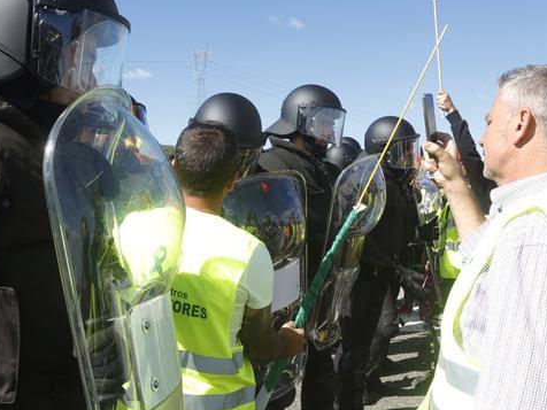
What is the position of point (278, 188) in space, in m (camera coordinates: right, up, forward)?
(0.02, 0.07, 3.14)

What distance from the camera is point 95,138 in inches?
51.3

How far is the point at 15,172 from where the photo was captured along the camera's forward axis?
145 centimetres

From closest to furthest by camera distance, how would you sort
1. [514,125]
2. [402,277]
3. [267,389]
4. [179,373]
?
[179,373] < [514,125] < [267,389] < [402,277]

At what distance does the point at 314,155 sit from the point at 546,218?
10.7 ft

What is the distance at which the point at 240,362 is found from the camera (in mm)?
2168

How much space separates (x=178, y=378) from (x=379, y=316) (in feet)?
13.4

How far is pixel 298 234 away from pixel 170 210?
5.67 ft

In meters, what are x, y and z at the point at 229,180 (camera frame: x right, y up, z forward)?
(-0.15, 0.08, 2.29)

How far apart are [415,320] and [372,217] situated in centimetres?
604

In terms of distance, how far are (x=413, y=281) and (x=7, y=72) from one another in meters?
4.97

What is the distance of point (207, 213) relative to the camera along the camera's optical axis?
225 cm

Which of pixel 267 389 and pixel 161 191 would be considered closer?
pixel 161 191

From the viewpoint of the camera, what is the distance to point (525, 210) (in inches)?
64.7

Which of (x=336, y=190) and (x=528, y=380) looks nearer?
(x=528, y=380)

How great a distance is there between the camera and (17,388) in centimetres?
142

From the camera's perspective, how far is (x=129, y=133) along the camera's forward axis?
56.8 inches

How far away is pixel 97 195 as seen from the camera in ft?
4.08

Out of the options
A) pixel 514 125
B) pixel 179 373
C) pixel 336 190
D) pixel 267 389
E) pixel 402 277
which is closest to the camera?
pixel 179 373

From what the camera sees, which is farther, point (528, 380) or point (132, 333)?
point (528, 380)

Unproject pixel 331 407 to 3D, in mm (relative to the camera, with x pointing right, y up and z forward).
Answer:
(332, -1177, 3874)

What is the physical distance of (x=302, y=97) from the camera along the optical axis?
5133mm

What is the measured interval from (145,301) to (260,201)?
175cm
